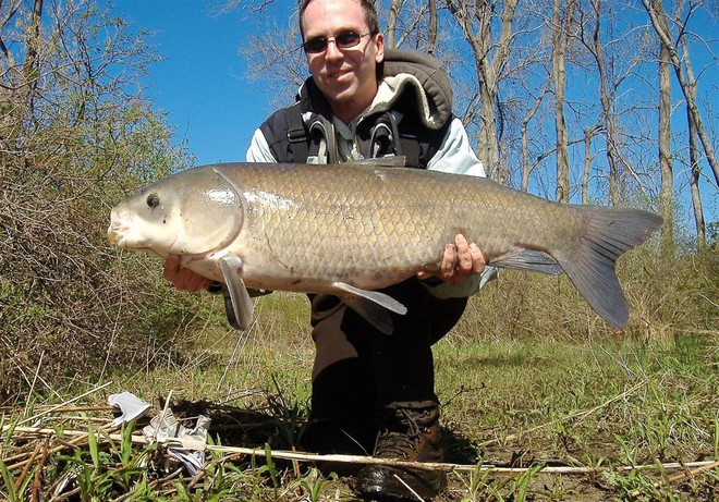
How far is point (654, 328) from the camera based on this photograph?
8281 millimetres

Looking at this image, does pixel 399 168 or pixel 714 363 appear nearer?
pixel 399 168

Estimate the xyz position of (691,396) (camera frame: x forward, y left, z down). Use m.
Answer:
(3.32, -1.60, 0.70)

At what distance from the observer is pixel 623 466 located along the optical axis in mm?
2477

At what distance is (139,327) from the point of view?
6734mm

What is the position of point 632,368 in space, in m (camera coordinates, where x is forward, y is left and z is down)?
(4.43, -1.75, 0.76)

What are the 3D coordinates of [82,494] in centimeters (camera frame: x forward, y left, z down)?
(201, 81, 71)

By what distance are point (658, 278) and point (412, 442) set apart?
25.5ft

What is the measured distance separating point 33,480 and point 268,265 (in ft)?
3.18

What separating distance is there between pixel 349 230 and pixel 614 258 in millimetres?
985

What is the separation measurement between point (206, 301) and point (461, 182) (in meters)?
6.07

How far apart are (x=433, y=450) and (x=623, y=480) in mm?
653

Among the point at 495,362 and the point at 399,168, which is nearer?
the point at 399,168

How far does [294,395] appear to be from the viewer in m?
3.67

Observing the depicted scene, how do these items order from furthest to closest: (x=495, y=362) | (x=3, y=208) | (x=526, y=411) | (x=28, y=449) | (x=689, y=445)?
(x=495, y=362) → (x=3, y=208) → (x=526, y=411) → (x=689, y=445) → (x=28, y=449)

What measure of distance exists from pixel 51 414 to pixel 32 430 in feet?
1.32

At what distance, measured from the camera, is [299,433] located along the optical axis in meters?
2.74

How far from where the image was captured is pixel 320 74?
2982 millimetres

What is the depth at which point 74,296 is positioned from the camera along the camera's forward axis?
5621mm

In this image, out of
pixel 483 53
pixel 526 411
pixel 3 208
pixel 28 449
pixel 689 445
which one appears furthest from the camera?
pixel 483 53

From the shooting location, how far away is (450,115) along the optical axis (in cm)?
303

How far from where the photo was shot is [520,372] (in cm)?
511
